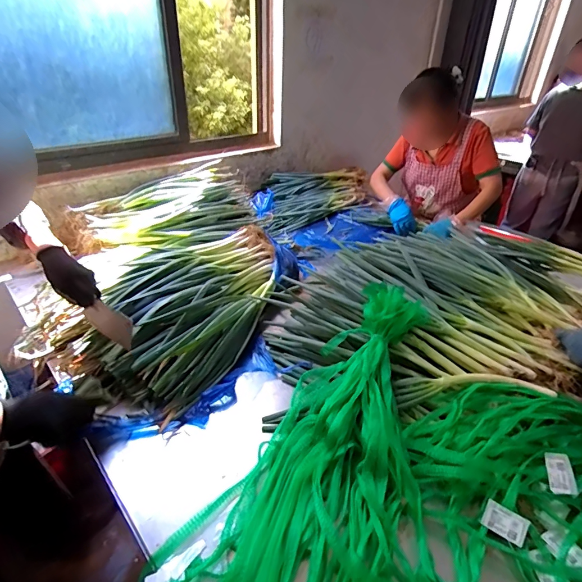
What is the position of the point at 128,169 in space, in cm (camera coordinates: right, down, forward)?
(-64.3, -48.2, 154.6)

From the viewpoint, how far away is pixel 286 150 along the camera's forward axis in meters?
2.093

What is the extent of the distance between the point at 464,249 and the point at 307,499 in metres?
0.889

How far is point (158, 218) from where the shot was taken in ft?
4.482

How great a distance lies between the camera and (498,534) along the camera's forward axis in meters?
0.608

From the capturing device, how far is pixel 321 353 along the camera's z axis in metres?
0.887

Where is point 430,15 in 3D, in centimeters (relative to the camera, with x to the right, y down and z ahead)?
(83.6, -165.1, 233.7)

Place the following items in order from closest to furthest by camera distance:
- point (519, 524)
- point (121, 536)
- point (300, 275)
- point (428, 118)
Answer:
point (519, 524), point (300, 275), point (121, 536), point (428, 118)

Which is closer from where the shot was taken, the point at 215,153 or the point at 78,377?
the point at 78,377

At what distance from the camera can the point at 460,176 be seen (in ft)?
5.307

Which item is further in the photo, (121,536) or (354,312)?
(121,536)

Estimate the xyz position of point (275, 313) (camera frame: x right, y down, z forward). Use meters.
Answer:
(-0.045, 0.065, 1.137)

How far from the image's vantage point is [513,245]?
3.812 feet

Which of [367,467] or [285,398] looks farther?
[285,398]

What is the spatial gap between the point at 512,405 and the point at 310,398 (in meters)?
0.382

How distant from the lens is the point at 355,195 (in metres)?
1.981

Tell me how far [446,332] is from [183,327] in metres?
0.598

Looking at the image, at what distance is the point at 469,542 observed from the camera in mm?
607

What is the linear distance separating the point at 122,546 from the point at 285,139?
1882mm

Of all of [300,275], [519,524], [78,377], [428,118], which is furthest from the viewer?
[428,118]

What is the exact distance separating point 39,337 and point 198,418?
1.587 feet

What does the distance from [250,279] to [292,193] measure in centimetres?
90.4

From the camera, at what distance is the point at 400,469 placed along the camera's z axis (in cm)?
66.7
